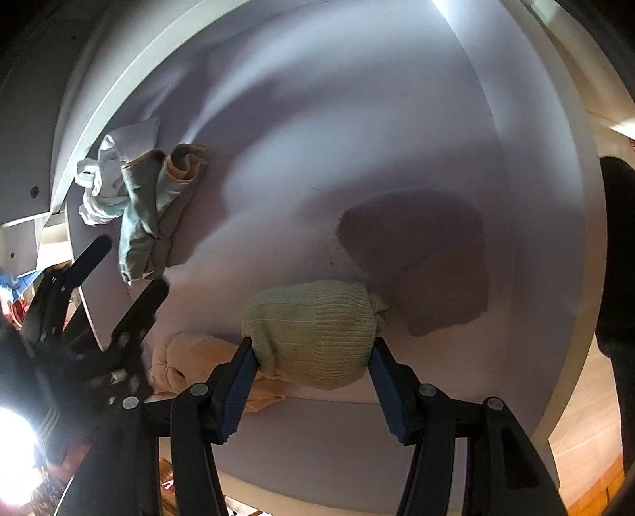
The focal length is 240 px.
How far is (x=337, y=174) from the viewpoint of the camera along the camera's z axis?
140 mm

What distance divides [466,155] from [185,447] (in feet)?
0.589

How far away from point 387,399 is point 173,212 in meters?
0.231

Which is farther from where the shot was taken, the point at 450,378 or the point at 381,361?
the point at 450,378

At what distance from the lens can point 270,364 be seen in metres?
0.109

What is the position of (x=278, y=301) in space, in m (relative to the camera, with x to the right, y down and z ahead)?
(-0.016, 0.013, 0.113)

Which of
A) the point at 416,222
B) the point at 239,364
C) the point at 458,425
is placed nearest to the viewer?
the point at 458,425

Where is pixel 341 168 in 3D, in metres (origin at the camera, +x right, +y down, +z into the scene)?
(0.018, -0.064, 0.138)

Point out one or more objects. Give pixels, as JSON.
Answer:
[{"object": "white shelf", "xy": [397, 119]}, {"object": "mauve sock", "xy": [420, 257]}]

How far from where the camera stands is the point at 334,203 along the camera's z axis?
0.477 ft

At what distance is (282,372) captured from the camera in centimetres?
11.1

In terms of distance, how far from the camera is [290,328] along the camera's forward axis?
10.8cm

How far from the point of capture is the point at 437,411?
0.064 metres

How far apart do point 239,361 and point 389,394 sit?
63 mm

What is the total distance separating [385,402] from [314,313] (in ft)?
0.163

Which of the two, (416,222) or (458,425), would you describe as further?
(416,222)

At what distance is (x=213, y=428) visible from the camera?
0.063 m

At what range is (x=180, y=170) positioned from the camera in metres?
0.173
